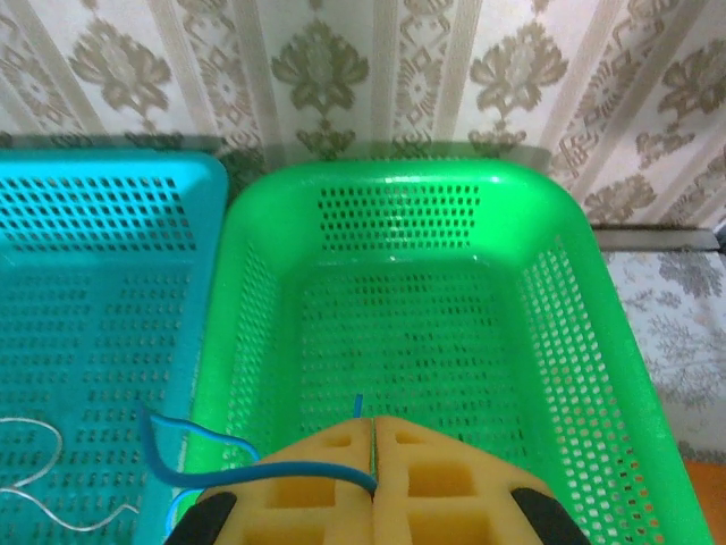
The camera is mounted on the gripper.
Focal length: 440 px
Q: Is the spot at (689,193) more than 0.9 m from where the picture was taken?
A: No
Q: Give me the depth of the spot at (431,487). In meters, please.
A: I'd estimate 0.073 m.
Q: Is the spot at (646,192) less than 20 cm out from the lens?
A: No
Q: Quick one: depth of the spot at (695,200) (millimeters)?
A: The spot at (695,200) sits about 432 mm away.
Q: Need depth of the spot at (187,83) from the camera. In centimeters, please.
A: The spot at (187,83) sits about 32.1 cm away.
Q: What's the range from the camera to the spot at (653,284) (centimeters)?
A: Close to 41.5 cm.
